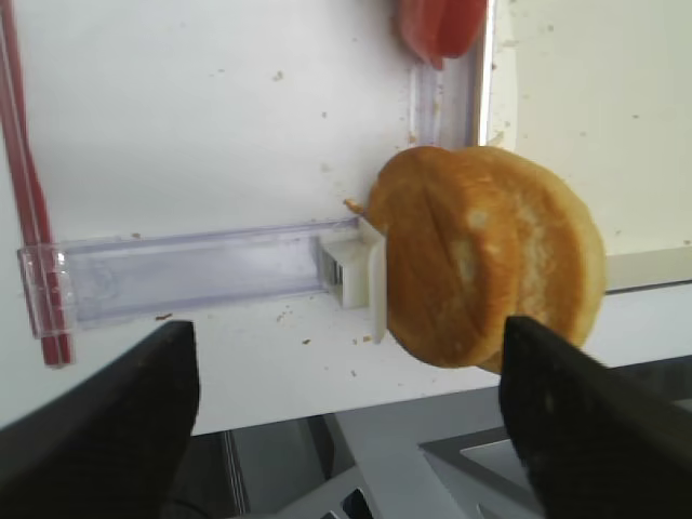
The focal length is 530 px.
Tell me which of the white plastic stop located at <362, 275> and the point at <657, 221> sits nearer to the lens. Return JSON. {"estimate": "white plastic stop located at <362, 275>"}
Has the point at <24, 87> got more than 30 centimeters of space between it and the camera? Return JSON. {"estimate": false}
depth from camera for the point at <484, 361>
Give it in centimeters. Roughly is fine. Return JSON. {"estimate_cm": 19}
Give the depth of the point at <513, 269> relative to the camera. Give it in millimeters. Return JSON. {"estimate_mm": 173}
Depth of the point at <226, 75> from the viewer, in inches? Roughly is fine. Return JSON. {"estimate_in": 9}
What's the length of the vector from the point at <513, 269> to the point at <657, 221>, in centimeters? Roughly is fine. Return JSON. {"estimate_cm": 16}
